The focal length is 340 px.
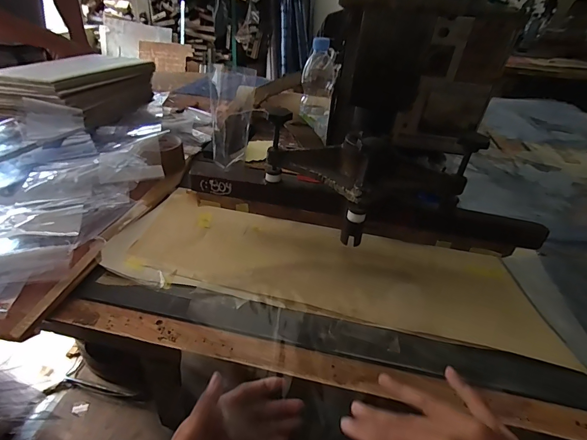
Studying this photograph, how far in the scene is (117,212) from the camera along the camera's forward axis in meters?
0.517

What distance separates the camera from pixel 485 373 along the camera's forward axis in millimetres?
373

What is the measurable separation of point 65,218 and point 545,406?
2.010 ft

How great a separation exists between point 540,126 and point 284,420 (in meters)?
1.126

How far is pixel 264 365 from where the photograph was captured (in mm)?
361

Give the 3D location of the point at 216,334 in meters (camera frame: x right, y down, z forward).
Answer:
(-0.087, 0.129, 0.381)

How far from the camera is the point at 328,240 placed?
52.6 cm

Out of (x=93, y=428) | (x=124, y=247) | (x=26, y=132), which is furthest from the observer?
(x=93, y=428)

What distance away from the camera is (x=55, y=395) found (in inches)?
43.80

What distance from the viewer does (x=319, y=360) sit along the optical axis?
0.368 metres

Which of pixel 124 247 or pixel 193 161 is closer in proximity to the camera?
pixel 124 247

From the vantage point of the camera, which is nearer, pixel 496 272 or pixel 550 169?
pixel 496 272

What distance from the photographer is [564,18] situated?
2142 mm

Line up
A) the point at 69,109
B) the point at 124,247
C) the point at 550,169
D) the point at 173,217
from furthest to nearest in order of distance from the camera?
1. the point at 550,169
2. the point at 69,109
3. the point at 173,217
4. the point at 124,247

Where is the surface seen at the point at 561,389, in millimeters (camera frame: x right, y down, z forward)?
(271, 172, 362)

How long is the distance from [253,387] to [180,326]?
112mm

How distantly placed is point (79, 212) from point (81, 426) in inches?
37.97

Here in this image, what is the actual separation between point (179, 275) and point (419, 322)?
30.4 cm

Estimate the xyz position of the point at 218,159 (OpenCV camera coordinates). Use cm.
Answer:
(-14.3, -11.4, 65.0)

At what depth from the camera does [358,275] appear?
0.470 metres

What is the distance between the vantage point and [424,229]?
19.01 inches

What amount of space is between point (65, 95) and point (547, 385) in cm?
97.7

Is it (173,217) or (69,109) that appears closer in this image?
(173,217)
